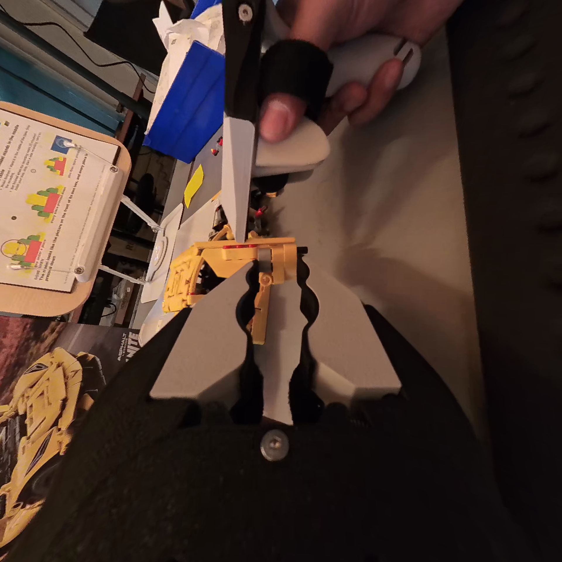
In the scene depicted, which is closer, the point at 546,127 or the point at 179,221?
the point at 546,127

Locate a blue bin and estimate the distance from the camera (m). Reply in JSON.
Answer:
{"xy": [188, 100], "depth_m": 0.425}

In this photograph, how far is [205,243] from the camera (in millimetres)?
156

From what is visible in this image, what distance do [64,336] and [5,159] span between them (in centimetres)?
30.0

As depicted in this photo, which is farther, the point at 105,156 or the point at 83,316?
the point at 83,316

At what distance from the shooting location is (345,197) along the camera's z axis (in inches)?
7.44

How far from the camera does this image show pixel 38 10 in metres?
3.049

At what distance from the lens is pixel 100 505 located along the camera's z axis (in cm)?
4.2

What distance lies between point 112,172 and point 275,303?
1.346 ft

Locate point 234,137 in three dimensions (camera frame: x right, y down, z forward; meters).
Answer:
(-0.024, -0.072, 0.118)

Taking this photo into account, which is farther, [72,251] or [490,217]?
[72,251]

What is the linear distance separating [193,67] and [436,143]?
409 mm

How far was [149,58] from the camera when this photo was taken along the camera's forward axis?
1.026m

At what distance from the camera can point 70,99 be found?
11.067 ft

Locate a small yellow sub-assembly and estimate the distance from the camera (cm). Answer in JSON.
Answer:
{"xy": [282, 258], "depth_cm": 14.4}

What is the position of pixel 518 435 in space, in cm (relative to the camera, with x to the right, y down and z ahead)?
(8.3, 5.4, 8.2)

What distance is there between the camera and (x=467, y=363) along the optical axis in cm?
10.9

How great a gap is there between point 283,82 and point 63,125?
1.728 ft

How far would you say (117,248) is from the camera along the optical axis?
1.998 meters
